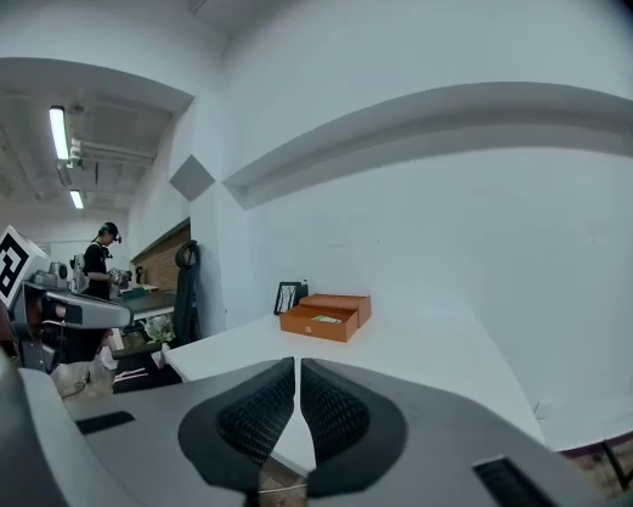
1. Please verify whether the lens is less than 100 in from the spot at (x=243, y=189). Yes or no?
Yes
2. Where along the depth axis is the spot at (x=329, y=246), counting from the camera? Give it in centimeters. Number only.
91.6
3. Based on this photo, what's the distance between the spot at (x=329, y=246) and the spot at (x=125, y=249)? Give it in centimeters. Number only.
602.1
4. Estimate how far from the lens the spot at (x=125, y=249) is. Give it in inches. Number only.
141.5
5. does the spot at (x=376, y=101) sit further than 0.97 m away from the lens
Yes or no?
No
